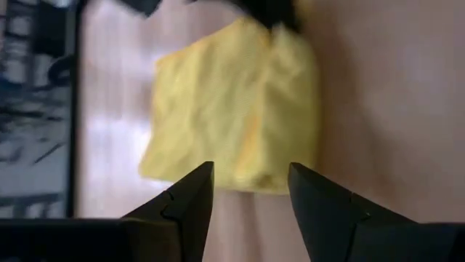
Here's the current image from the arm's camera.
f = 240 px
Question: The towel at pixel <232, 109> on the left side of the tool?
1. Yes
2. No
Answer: 1

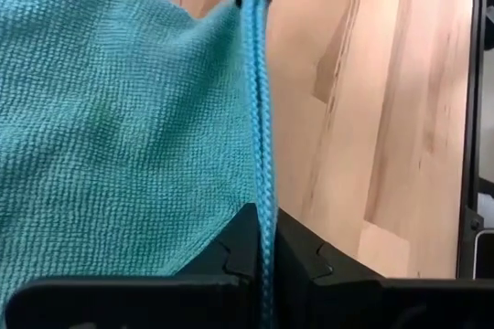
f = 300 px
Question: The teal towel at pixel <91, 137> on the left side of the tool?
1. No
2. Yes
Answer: 2

